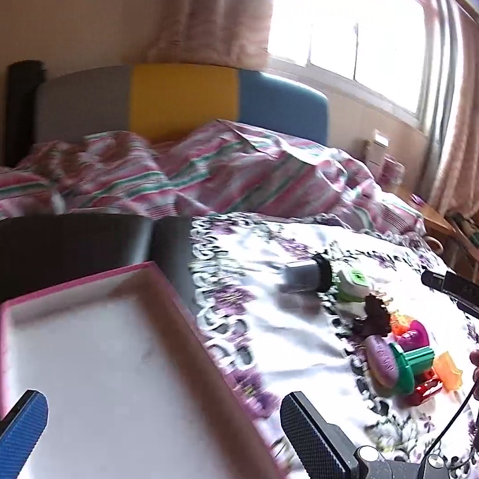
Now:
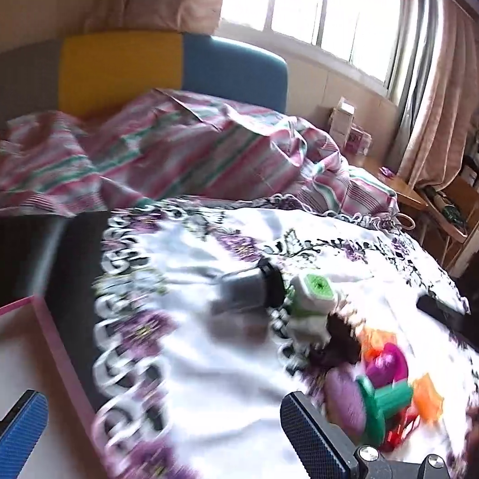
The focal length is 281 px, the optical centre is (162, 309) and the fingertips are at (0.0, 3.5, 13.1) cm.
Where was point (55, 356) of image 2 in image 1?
[177, 303]
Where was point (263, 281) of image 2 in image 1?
[318, 269]
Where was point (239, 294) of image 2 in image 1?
[299, 278]
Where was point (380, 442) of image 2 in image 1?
[411, 392]
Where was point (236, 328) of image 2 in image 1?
[297, 303]
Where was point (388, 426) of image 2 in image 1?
[417, 381]
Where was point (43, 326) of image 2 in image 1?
[161, 283]
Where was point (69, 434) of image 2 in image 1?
[180, 361]
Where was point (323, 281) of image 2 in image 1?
[361, 274]
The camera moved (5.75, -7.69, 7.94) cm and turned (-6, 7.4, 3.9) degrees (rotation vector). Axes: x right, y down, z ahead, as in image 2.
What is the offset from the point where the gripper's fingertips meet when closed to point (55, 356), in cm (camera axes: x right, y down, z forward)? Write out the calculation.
Match in image 1: (177, 303)
Lens distortion: small
Without the rotation = (177, 303) rotated by (6, -7.4, -3.9) degrees = (139, 274)
Shift in x = 139 - 55 = 84 px
Pixels from centre = 139 - 162 = -23 px
Depth = (focal length * move right - pixels from centre * move ahead) / shift = (281 * 5.75 - (-23) * 7.94) / 84 = (1615.75 - (-182.62)) / 84 = 1798.37 / 84 = 21.4 cm
Right of the camera ~ -8.7 cm
Down from the camera ~ 3.8 cm
Offset = (right, down, depth) - fingertips = (-8.7, 3.8, 21.4) - (0.0, 3.5, 13.1) = (-8.7, 0.3, 8.3) cm
Would the fingertips close on that exact spot? no
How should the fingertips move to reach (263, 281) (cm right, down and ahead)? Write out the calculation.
Match in image 1: (318, 269)
Lens distortion: too large to triangulate
Depth ~ 27.5 cm
Right of the camera ~ 10.3 cm
Down from the camera ~ -2.9 cm
Offset = (right, down, depth) - fingertips = (10.3, -2.9, 27.5) - (0.0, 3.5, 13.1) = (10.3, -6.4, 14.4) cm
Would the fingertips close on that exact spot? no
